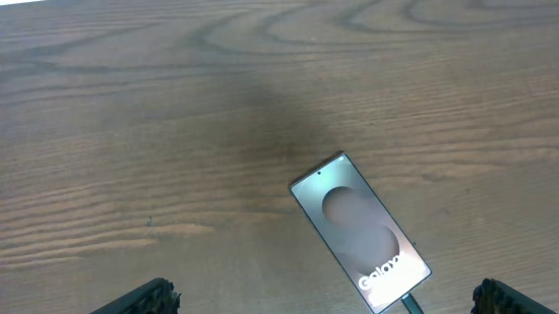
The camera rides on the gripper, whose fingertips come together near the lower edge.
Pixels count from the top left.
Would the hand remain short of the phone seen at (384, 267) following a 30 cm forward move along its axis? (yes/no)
no
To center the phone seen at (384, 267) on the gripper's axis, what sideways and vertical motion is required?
5.9 cm to the right, 15.9 cm down
